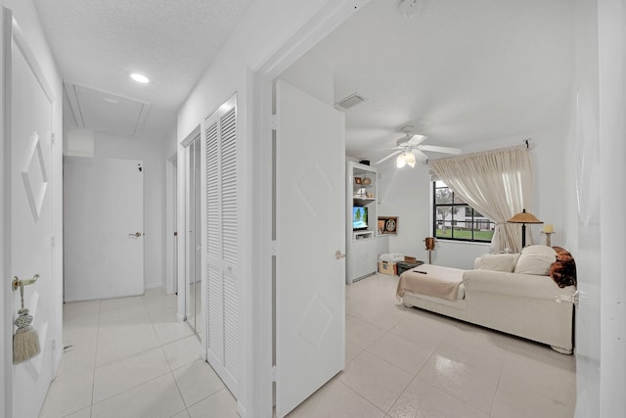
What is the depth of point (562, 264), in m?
2.092
